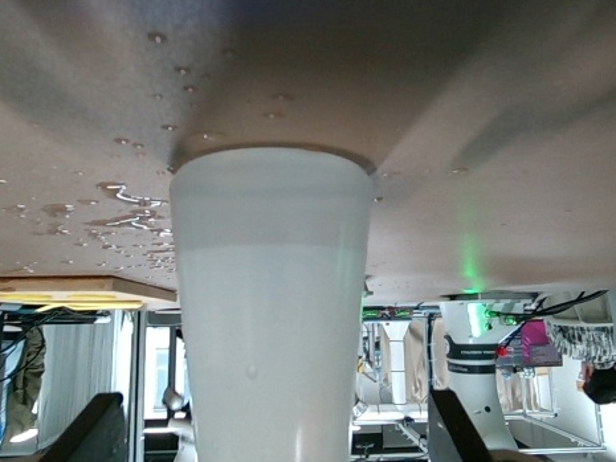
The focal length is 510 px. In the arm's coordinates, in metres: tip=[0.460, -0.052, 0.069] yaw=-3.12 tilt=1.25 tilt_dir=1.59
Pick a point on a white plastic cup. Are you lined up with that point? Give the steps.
White plastic cup: at (272, 328)
Spot straight below the gripper: (279, 171)
Offset right in the image ≈ -0.001 m
Offset up in the image ≈ 0.020 m (as if seen from straight overhead; perspective puts the point's pixel below the landing spot)
Image right, in the arm's axes = (cos(yaw), sin(yaw)) = (cos(-3.12), sin(-3.12)) = (-1.000, -0.022)
Image up, in the arm's axes = (-sin(yaw), cos(yaw)) = (0.022, -1.000)
Move = offset right × image right + offset up × image up = -0.001 × (-1.000, -0.022) + 0.020 × (0.022, -1.000) = (0.001, -0.020) m
Goal = tip + move = (0.460, -0.052) + (0.001, -0.020) = (0.461, -0.072) m
Distance to move = √(0.001² + (-0.020)²) = 0.02002 m
Lined up (within 0.02 m)? 0.02002 ≥ 0.02, so no
